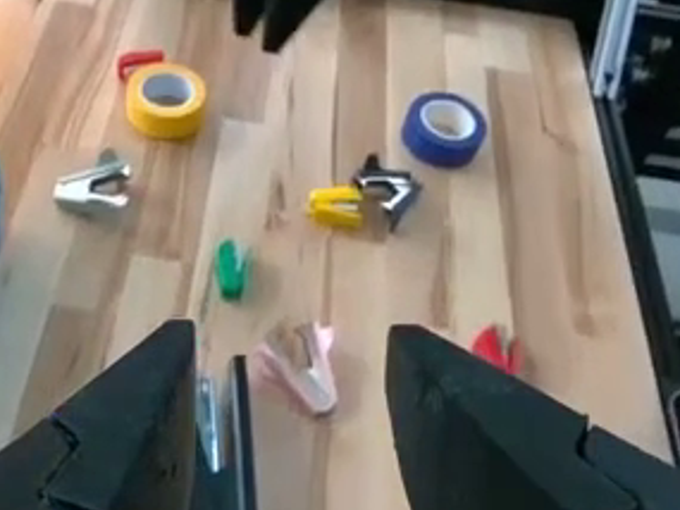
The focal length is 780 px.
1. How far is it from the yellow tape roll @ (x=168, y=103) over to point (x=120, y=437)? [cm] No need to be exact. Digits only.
56
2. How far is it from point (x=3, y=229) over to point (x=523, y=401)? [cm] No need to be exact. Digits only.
50
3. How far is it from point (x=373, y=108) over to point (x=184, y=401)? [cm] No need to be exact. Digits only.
59
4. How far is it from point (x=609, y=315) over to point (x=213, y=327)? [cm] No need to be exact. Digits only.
28
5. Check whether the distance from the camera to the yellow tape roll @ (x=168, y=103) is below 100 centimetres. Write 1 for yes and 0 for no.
1
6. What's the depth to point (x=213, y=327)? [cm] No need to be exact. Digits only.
50
